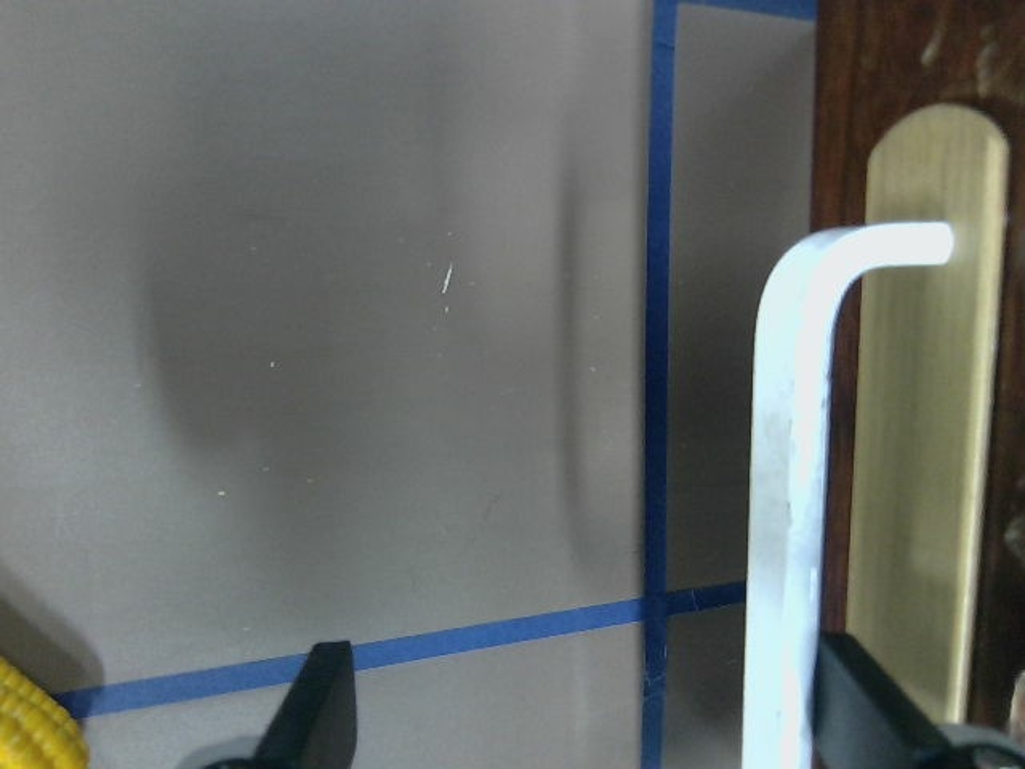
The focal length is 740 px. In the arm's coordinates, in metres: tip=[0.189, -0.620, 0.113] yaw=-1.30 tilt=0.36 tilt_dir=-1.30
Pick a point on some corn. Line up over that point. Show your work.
Corn: at (40, 737)
Spot straight below the gripper: (440, 513)
Gap right in the picture ≈ -0.124 m
Gap up in the picture ≈ -0.042 m
Picture right, in the arm's axes = (cos(yaw), sin(yaw)) = (cos(-1.30), sin(-1.30)) = (0.267, -0.964)
Picture up, in the arm's axes = (-sin(yaw), cos(yaw)) = (0.964, 0.267)
Move = gap right × picture right + gap up × picture up = -0.124 × (0.267, -0.964) + (-0.042) × (0.964, 0.267) = (-0.074, 0.108) m
Target = tip + move = (0.189, -0.620) + (-0.074, 0.108) = (0.115, -0.512) m
Distance to move = √((-0.074)² + 0.108²) = 0.131 m
Lined up before the move (within 0.02 m)? 0.131 ≥ 0.02, so no
